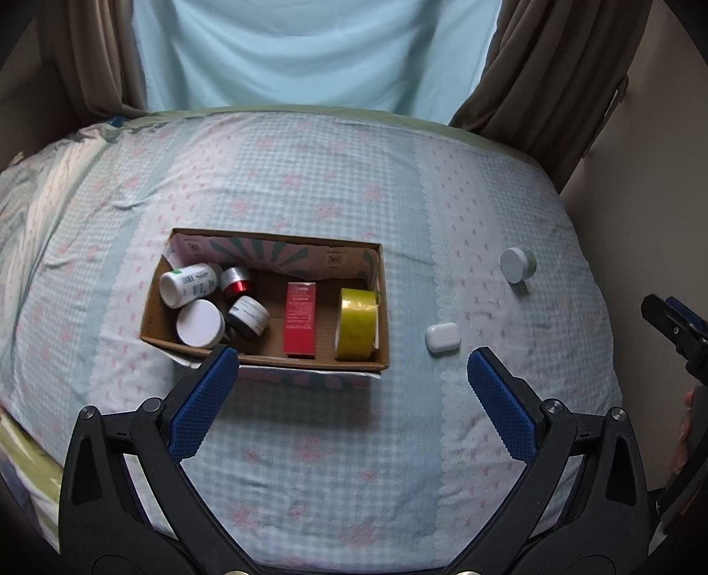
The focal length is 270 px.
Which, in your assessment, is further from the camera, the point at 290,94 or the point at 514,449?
the point at 290,94

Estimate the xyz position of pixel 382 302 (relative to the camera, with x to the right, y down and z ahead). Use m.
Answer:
(0.033, 0.035, 0.321)

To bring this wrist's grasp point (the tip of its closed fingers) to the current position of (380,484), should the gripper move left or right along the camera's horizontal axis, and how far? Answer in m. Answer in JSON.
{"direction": "right", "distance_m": 0.035}

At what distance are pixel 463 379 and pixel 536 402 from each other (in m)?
0.35

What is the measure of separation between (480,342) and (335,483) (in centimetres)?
30.9

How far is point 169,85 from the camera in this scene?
692mm

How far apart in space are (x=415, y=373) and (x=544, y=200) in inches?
24.20

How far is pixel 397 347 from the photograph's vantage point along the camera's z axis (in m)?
0.39

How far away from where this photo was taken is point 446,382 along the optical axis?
0.37 meters

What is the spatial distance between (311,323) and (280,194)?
0.27 metres

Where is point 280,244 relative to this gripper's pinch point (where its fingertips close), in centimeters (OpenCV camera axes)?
(-9.8, -7.2, 22.3)

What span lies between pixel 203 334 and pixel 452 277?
1.309ft

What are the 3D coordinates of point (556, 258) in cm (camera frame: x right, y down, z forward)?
(47.5, -3.6, 52.0)

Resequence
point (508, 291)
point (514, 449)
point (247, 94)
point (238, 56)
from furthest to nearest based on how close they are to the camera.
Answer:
1. point (247, 94)
2. point (238, 56)
3. point (508, 291)
4. point (514, 449)

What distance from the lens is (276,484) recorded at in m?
0.27

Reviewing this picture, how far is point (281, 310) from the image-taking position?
392 millimetres

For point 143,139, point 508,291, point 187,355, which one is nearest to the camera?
point 187,355

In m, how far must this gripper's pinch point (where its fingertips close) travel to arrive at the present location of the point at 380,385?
0.26

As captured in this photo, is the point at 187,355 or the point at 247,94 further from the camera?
the point at 247,94

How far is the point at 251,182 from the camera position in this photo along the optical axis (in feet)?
1.65

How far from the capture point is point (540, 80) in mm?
490

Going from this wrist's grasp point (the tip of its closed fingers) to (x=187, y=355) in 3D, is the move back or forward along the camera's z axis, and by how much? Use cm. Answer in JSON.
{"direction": "forward", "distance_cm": 13.8}

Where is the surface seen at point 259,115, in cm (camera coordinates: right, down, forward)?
(-25.3, -42.2, 61.3)

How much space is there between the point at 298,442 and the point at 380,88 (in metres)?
1.00

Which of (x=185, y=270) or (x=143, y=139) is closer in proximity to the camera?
(x=185, y=270)

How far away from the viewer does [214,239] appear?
34.1 centimetres

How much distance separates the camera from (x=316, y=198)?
49.9 centimetres
